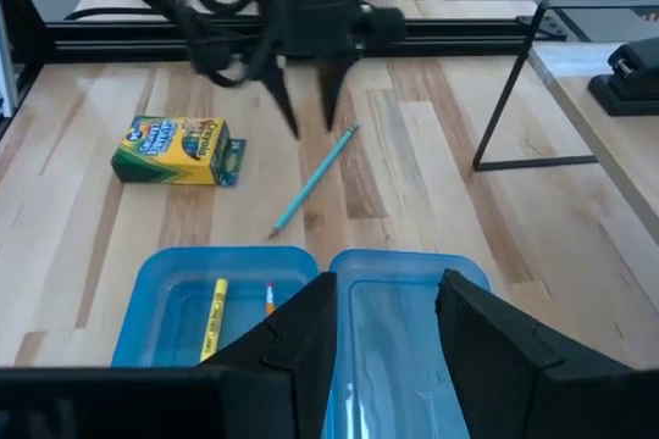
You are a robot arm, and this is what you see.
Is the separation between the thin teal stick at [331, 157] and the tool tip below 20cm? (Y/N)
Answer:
N.
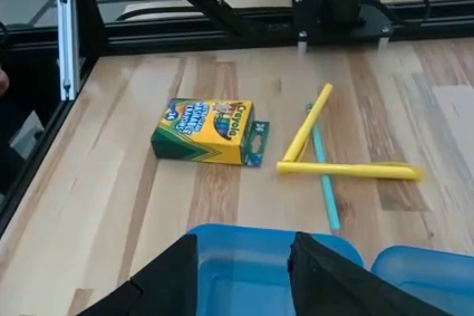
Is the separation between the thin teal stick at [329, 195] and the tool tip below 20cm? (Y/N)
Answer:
N.
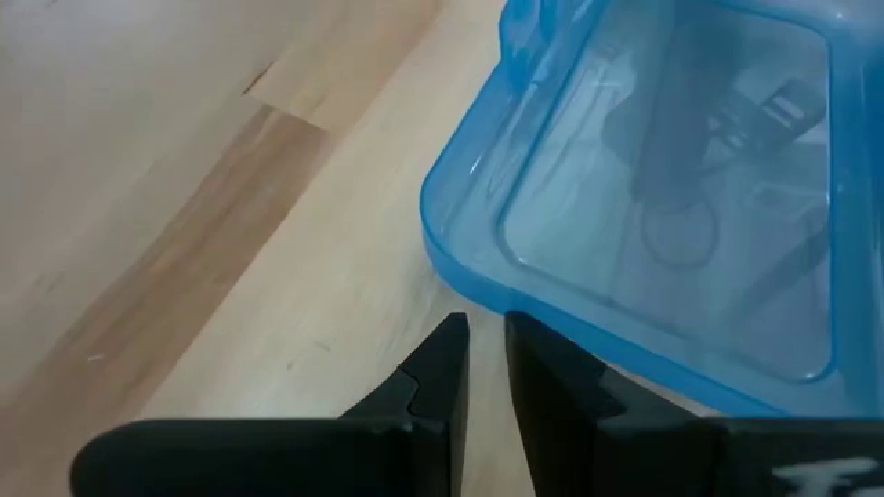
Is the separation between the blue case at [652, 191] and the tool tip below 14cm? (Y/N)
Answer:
Y.
